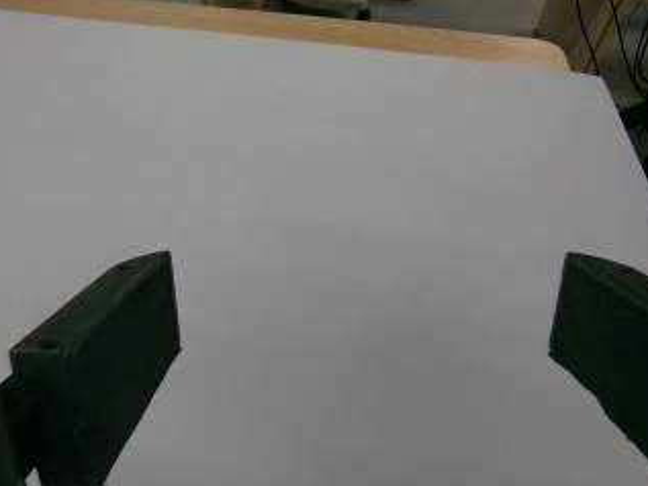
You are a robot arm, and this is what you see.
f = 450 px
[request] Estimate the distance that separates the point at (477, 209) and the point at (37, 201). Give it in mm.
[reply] About 227 mm
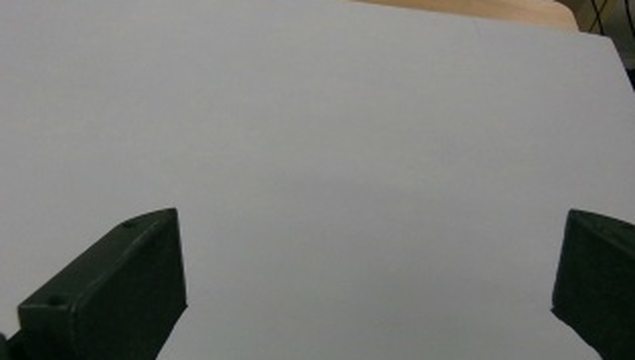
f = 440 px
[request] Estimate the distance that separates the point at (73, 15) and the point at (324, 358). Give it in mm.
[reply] About 310 mm
